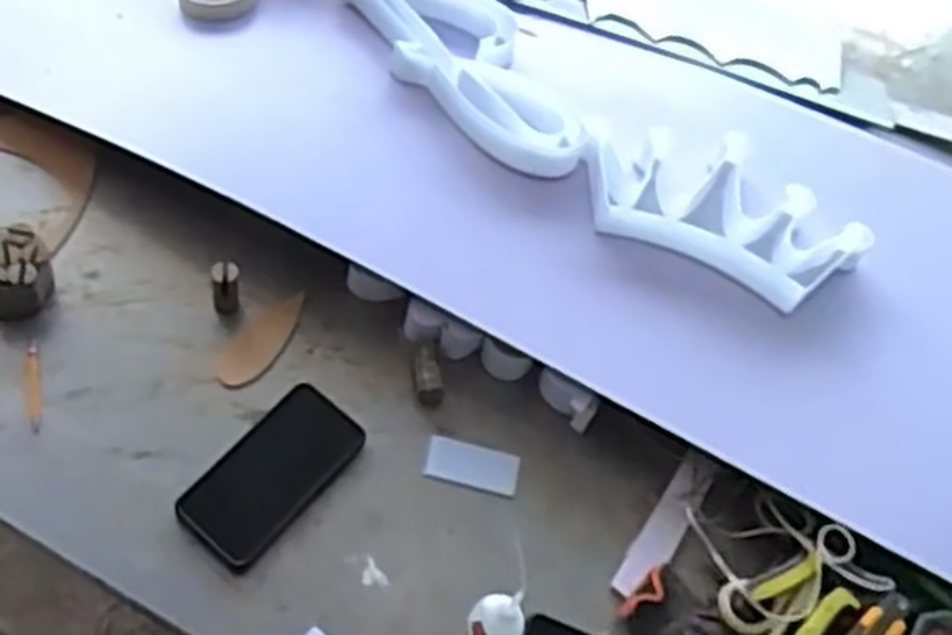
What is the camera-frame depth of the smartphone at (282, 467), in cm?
85.6
